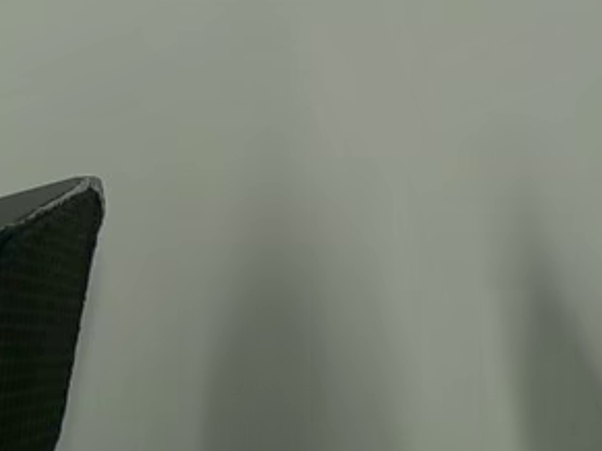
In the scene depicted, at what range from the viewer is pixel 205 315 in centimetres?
13.0

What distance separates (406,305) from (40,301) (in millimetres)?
65

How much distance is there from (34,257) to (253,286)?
5.6 centimetres

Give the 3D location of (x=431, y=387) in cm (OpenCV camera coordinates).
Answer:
(1.9, 2.4, 12.5)

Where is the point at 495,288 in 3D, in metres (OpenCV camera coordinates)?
(0.031, 0.010, 0.132)

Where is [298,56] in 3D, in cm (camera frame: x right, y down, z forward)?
(0.0, -3.3, 15.6)

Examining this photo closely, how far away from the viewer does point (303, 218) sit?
0.14 m

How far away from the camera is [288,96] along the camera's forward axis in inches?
5.97

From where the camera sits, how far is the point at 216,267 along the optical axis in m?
0.13

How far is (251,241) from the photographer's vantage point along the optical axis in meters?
0.14

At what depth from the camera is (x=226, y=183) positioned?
5.60 inches

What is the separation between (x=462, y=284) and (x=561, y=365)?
0.02m

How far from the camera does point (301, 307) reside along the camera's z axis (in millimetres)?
131

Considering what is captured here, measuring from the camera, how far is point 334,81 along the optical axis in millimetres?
153

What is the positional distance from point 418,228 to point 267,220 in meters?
0.03

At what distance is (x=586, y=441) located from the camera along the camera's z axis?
0.12m

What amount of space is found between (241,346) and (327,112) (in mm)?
47
